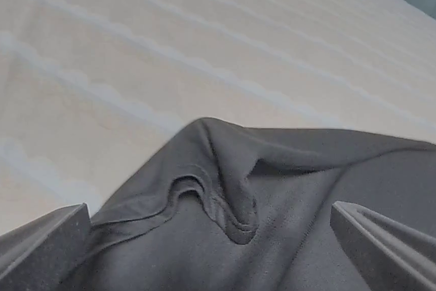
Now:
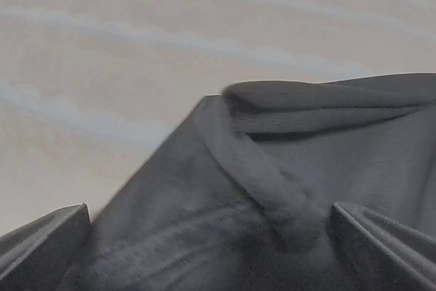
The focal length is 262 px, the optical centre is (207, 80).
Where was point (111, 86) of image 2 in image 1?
[144, 86]
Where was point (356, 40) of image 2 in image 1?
[310, 88]
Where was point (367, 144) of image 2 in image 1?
[302, 154]
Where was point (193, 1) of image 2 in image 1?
[202, 34]
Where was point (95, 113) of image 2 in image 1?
[133, 102]
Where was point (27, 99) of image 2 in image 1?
[80, 81]
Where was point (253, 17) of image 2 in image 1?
[244, 57]
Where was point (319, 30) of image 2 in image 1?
[287, 76]
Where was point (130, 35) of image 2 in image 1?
[157, 50]
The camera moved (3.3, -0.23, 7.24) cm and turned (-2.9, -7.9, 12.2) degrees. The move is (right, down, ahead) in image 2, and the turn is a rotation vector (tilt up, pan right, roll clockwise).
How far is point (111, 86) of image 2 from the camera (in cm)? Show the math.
In image 1: (144, 86)
Lens distortion: small
Without the rotation = (144, 86) rotated by (2.9, 7.9, -12.2) degrees = (182, 82)
Parallax in x = 182 - 111 = 71 px
Pixels from centre = 182 - 207 = -25 px
Depth = (focal length * move right - pixels from centre * move ahead) / parallax = (262 * 3.3 - (-25) * 7.24) / 71 = (864.6 - (-181)) / 71 = 1045.6 / 71 = 14.7 cm
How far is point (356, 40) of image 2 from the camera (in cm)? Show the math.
In image 1: (310, 88)
Lens distortion: too large to triangulate
Estimated depth ≈ 17.8 cm
